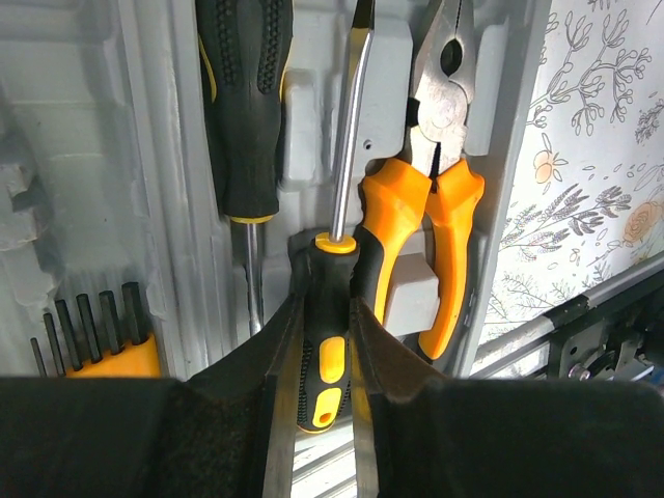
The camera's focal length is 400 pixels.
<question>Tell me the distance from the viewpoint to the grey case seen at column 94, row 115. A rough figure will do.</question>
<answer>4 in.</answer>
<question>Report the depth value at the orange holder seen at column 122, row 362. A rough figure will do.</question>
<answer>5 in.</answer>
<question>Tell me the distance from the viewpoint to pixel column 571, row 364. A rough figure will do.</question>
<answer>10 in.</answer>
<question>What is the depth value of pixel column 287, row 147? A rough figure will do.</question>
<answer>5 in.</answer>
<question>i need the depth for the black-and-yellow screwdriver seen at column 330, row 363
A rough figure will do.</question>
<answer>5 in.</answer>
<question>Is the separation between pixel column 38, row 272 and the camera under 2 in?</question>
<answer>No.</answer>
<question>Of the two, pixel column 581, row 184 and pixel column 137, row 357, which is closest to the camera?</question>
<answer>Pixel column 137, row 357.</answer>
